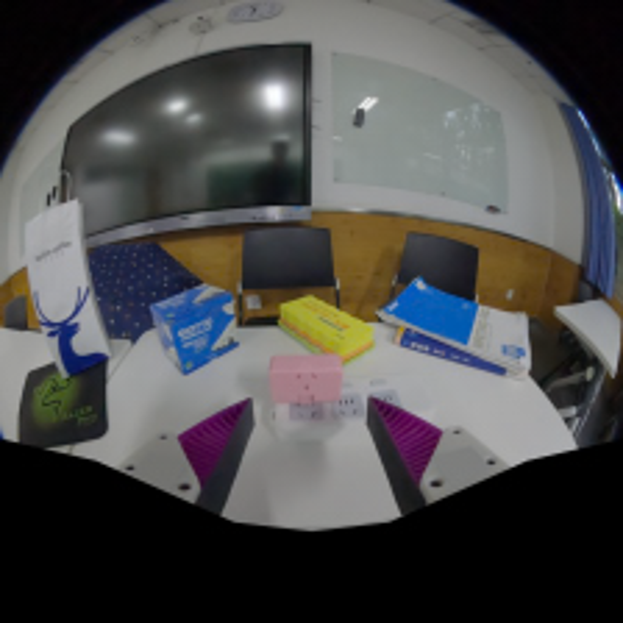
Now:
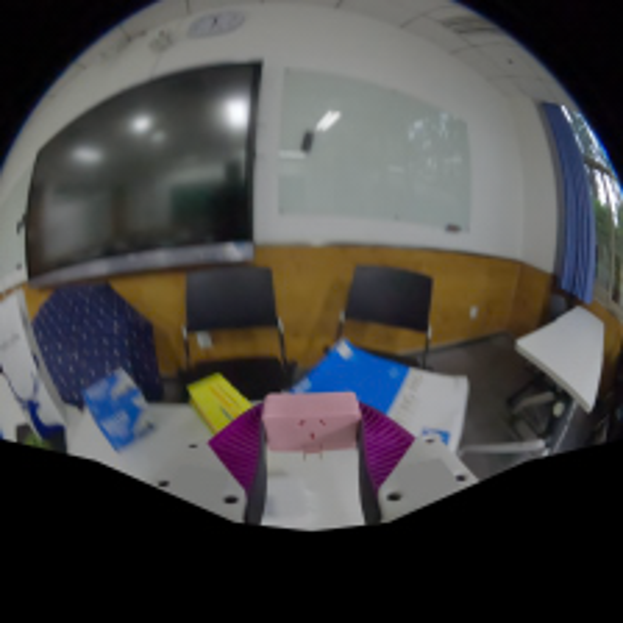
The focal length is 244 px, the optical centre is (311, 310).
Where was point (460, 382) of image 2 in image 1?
[521, 317]
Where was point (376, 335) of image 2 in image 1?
hidden
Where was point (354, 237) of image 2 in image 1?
[404, 209]
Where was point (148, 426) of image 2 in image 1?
[231, 344]
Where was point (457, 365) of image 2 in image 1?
hidden
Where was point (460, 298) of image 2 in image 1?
[498, 279]
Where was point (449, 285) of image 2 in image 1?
[489, 263]
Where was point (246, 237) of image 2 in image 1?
[304, 200]
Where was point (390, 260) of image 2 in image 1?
[437, 233]
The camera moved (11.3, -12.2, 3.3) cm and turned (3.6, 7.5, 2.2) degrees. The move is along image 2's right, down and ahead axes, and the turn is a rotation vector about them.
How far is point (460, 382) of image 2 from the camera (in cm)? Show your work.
In image 1: (521, 317)
Lens distortion: too large to triangulate
Depth by eye ≈ 41.7 cm
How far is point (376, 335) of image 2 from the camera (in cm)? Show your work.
In image 1: hidden, so can't triangulate
Depth by eye ≈ 172.7 cm
